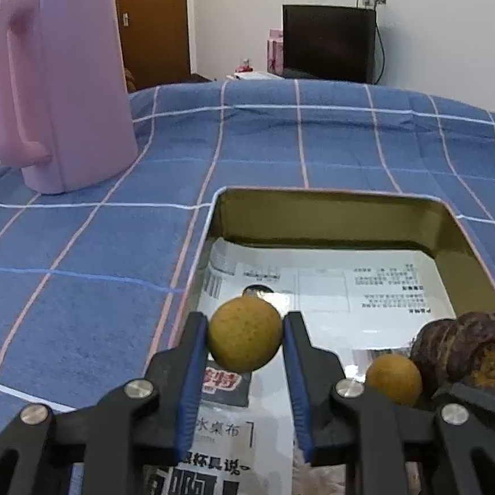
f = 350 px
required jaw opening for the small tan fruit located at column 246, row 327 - 1 inch
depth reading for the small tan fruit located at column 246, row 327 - 4 inches
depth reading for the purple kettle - 10 inches
